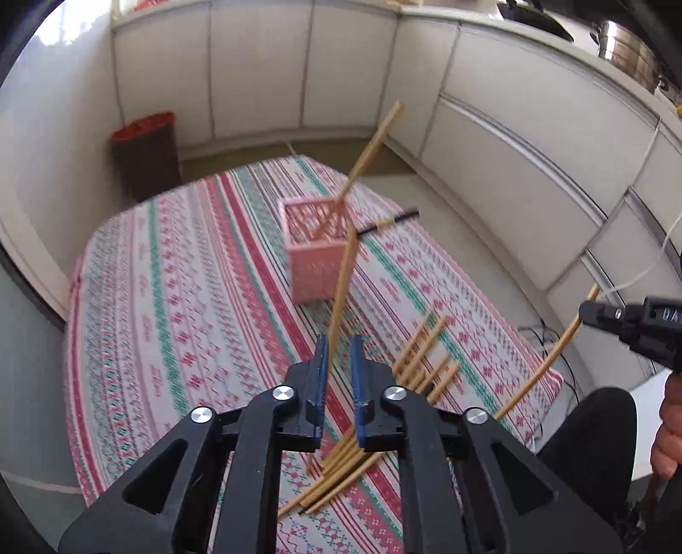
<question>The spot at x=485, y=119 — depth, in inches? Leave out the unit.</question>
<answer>25.2</answer>
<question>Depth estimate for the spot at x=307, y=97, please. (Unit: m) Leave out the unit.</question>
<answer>0.965</answer>
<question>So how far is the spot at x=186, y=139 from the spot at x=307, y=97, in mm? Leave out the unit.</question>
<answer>566</answer>
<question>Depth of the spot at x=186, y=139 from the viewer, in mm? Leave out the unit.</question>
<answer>876</answer>
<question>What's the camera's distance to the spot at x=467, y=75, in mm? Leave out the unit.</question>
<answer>615</answer>
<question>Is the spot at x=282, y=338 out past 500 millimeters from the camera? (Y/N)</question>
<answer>N</answer>
